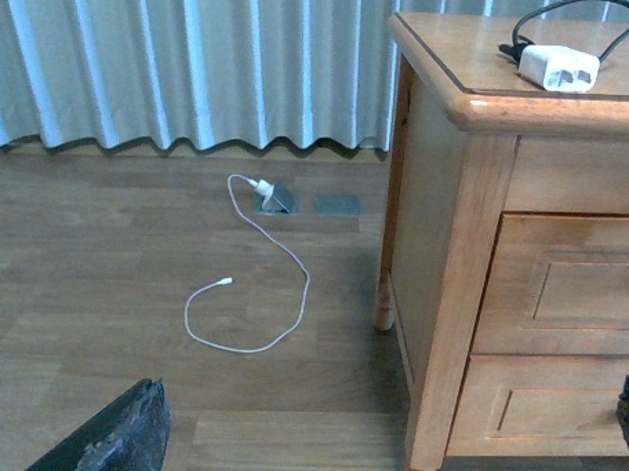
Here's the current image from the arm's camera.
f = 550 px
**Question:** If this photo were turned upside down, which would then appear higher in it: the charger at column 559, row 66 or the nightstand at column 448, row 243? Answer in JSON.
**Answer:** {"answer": "the nightstand"}

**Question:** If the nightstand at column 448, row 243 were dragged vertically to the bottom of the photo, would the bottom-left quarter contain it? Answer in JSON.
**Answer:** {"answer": "no"}

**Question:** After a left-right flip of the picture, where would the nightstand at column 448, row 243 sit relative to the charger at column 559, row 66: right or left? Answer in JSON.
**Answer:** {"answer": "right"}

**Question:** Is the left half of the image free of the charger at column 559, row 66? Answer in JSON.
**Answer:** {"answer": "yes"}

